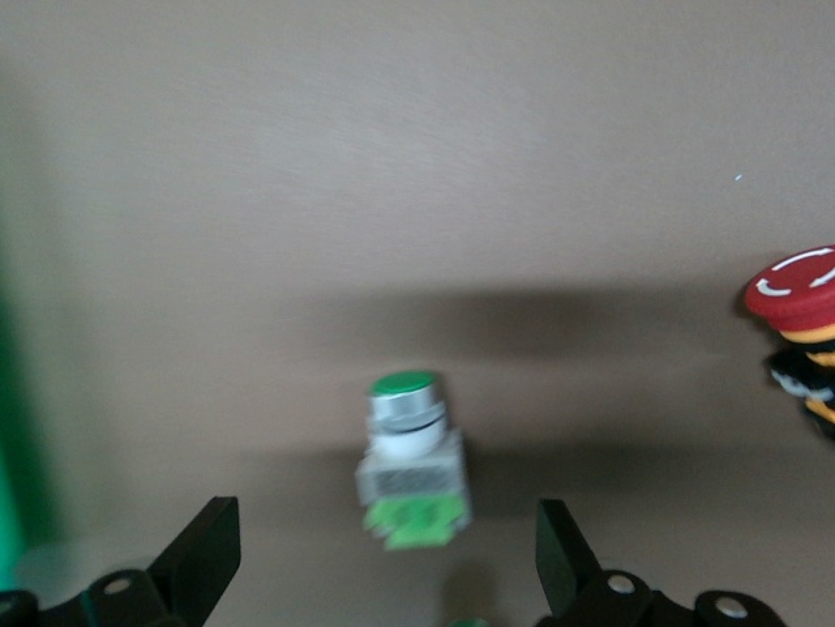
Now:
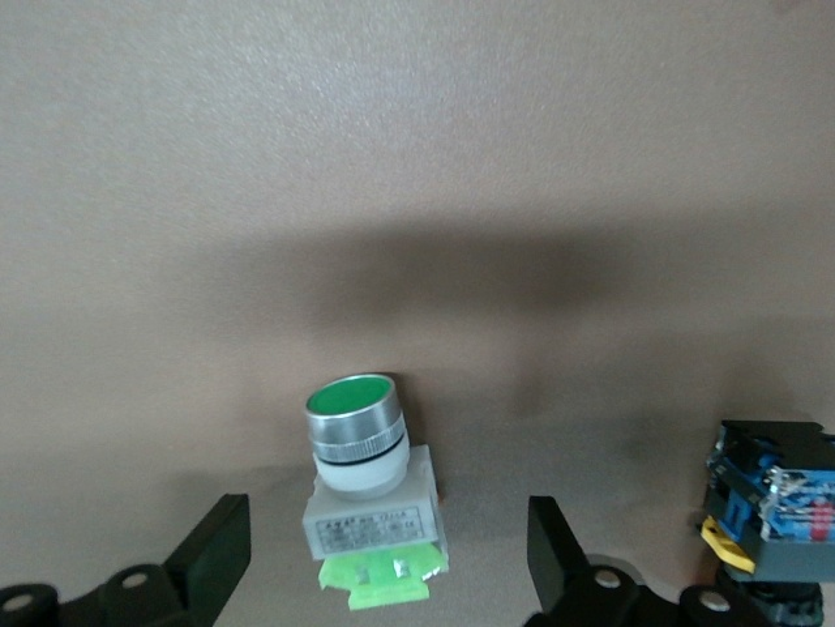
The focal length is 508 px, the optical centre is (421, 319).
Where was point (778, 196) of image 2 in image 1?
[772, 556]
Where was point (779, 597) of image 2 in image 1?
out of view
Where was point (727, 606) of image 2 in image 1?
on the gripper
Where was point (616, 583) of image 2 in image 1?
on the gripper
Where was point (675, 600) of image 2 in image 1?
on the gripper
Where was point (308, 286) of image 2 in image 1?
[448, 563]
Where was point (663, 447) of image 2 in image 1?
out of view
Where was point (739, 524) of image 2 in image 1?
out of view
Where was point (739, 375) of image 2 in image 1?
out of view
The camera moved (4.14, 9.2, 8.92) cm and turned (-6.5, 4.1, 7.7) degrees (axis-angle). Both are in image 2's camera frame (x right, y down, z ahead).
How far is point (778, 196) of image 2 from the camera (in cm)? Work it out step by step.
Same point in image 1: (772, 556)
Lens distortion: small
With the camera's turn undone = (772, 556) rotated by (6.5, -4.1, -7.7) degrees = (731, 438)
Disparity in y = 438 - 196 = 242 px
Pixels from centre = 438 - 319 = 119 px
Depth = (focal length * move down - pixels from centre * move ahead) / disparity = (508 * 9.2 - 119 * 8.92) / 242 = (4673.6 - 1061.48) / 242 = 3612.12 / 242 = 14.9 cm
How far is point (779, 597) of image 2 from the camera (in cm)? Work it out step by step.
Same point in image 1: out of view, so can't triangulate
Estimated depth ≈ 15.5 cm
